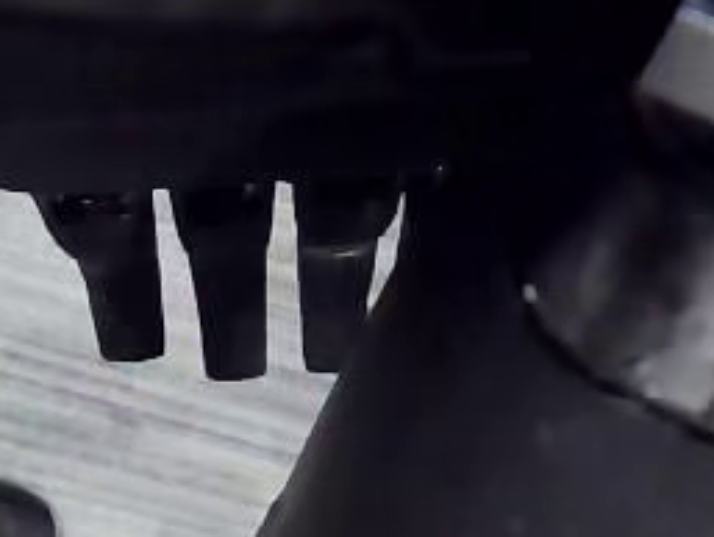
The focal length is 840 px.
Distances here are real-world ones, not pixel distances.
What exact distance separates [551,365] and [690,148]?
0.01 m

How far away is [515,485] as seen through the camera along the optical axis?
53 mm

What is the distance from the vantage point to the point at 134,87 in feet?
0.19

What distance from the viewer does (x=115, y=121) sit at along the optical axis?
0.06 meters

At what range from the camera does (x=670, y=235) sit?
1.93 inches

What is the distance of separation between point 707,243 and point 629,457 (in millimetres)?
13

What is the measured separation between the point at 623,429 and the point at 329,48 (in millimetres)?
30

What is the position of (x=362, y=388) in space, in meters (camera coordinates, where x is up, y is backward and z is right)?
(-0.009, -0.063, 0.000)

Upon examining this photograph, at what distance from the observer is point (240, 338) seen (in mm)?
177

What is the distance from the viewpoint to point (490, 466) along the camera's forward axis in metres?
0.05

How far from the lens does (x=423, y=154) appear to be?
0.06 m

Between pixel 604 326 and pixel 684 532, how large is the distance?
0.045 ft

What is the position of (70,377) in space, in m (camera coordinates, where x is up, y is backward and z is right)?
(-0.075, -0.568, -0.200)

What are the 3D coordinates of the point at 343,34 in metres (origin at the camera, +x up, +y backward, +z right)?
(0.014, -0.055, -0.001)

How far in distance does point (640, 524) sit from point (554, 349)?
12 millimetres

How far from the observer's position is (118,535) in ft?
1.84

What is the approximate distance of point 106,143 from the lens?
6.7cm

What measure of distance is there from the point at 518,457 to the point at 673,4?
0.03 m
